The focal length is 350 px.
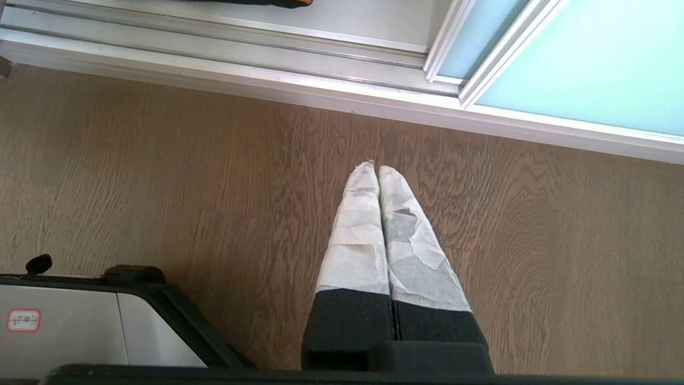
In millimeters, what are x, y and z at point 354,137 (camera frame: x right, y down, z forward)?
(16, -102, 635)

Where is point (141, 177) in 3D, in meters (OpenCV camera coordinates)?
(-0.372, -0.029, 0.625)

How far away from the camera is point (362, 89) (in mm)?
581

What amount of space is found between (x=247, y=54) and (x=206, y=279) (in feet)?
1.30

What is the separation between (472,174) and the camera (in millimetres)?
628

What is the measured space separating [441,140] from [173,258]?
0.53m

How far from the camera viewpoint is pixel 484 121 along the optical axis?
0.60m

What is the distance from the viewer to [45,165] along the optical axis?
62.6cm

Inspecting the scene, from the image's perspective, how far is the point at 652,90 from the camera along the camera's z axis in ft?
1.45

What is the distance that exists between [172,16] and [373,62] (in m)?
0.36

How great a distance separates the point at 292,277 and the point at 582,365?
53.1 centimetres

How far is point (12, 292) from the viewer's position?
375 millimetres

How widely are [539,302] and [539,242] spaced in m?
0.11

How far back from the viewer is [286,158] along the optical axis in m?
0.63

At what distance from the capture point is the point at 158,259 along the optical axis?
608 millimetres

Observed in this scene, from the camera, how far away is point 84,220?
614mm

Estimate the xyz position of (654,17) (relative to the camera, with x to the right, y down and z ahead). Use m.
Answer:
(0.292, -0.166, 0.325)

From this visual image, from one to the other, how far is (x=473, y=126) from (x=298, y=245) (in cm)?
38.1
